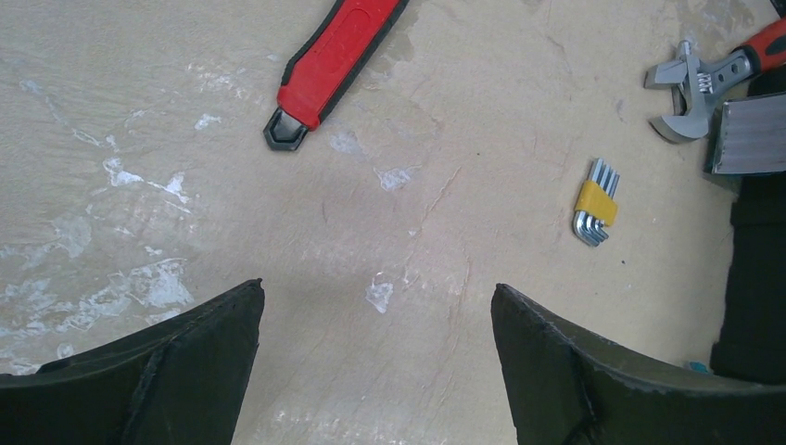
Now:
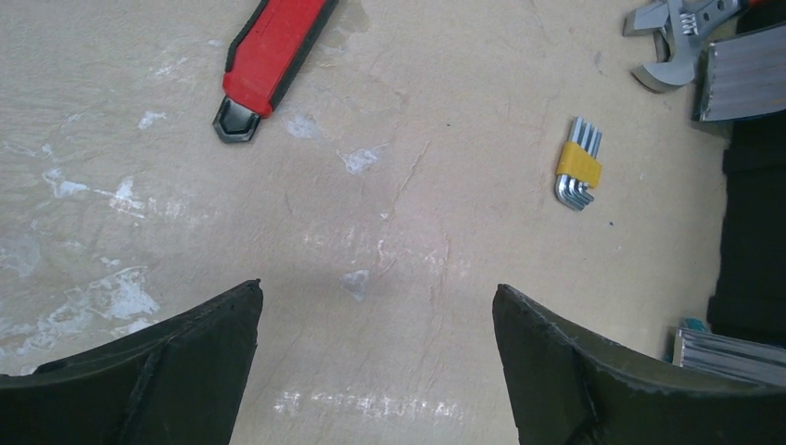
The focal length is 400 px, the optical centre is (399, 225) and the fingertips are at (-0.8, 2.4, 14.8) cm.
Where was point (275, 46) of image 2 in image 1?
[330, 66]
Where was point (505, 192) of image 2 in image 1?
[526, 222]
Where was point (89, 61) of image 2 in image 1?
[158, 64]
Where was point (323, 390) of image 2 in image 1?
[339, 397]
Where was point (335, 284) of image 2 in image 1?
[361, 294]
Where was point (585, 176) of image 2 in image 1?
[602, 214]
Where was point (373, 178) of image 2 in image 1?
[405, 197]
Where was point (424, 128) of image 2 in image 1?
[455, 155]
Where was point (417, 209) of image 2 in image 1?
[443, 230]
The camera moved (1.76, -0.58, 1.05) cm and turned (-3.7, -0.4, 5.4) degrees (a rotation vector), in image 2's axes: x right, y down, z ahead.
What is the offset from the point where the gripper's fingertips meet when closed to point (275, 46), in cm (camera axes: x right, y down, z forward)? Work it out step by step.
Same point in image 1: (330, 66)
Lens distortion: small
With the camera's turn undone = (330, 66) rotated by (3.7, 0.4, -5.4) degrees = (315, 43)
Shift in x = 315 - 275 = 40 px
Pixels from centre = 315 - 399 = -84 px
Depth = (focal length * move right - pixels from centre * move ahead) / shift = (400 * 1.76 - (-84) * 1.05) / 40 = (704 - (-88.2)) / 40 = 792.2 / 40 = 19.8 cm
Right of the camera: about -6.2 cm
Down from the camera: about -9.0 cm
Offset = (right, down, depth) - fingertips = (-6.2, -9.0, 19.8) - (-0.8, 2.4, 14.8) = (-5.4, -11.4, 5.0) cm
Between the fingers? no
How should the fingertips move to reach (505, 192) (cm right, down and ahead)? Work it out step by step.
Same point in image 1: (526, 222)
Lens distortion: small
With the camera's turn undone = (526, 222) rotated by (3.7, 0.4, -5.4) degrees = (527, 184)
Shift in x = 527 - 505 = 22 px
Pixels from centre = 527 - 399 = 128 px
Depth = (focal length * move right - pixels from centre * move ahead) / shift = (400 * 1.76 - 128 * 1.05) / 22 = (704 - 134.4) / 22 = 569.6 / 22 = 25.9 cm
Right of the camera = (x - centre x) * depth / focal length = (505 - 399) * 25.9 / 400 = 6.9 cm
Down from the camera = (y - centre y) * depth / focal length = (192 - 225) * 25.9 / 400 = -2.1 cm
Offset = (right, down, depth) - fingertips = (6.9, -2.1, 25.9) - (-0.8, 2.4, 14.8) = (7.7, -4.5, 11.1) cm
Between the fingers? no
